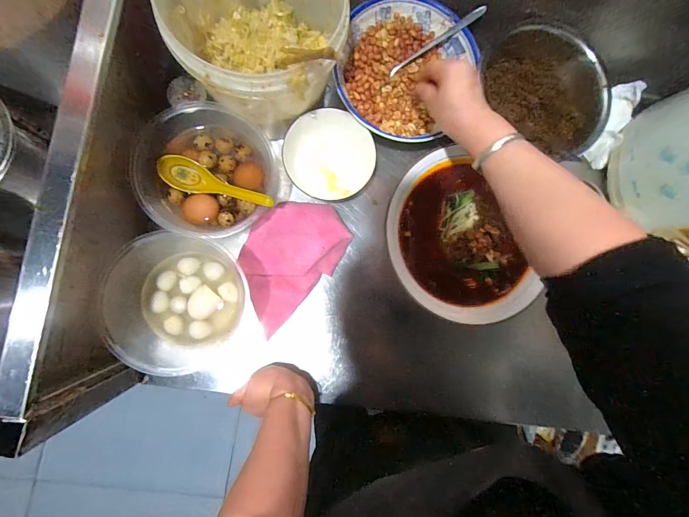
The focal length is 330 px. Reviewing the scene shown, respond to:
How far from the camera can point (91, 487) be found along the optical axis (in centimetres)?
112.3

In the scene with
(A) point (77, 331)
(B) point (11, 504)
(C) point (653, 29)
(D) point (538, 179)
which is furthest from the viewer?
(B) point (11, 504)

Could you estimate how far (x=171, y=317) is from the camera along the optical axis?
45.0 centimetres

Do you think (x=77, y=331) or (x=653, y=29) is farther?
(x=653, y=29)

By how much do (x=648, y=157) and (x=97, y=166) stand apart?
726 mm

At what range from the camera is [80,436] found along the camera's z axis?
1.088 meters

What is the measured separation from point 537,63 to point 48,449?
1635 mm

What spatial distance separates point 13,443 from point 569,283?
488 millimetres

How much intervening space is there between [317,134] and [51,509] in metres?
1.478

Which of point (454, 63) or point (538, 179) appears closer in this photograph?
point (538, 179)

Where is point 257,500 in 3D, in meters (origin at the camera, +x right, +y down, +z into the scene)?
(-0.078, 0.217, 0.292)

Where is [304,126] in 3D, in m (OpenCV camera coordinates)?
(-0.057, -0.191, 0.468)

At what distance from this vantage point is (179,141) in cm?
42.8

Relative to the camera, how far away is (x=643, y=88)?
530mm

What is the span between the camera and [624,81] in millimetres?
532

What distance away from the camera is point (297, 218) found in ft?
1.552

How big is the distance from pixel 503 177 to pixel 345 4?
0.247m

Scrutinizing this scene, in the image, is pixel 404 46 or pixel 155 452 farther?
pixel 155 452

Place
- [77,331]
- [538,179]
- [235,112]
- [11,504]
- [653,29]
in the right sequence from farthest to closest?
[11,504] > [653,29] > [235,112] > [77,331] > [538,179]

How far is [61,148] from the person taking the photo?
28.8 cm

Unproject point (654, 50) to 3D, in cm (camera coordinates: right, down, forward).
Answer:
(46.5, -31.2, 48.8)

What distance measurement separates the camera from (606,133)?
0.546 meters

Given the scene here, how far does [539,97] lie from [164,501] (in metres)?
1.709
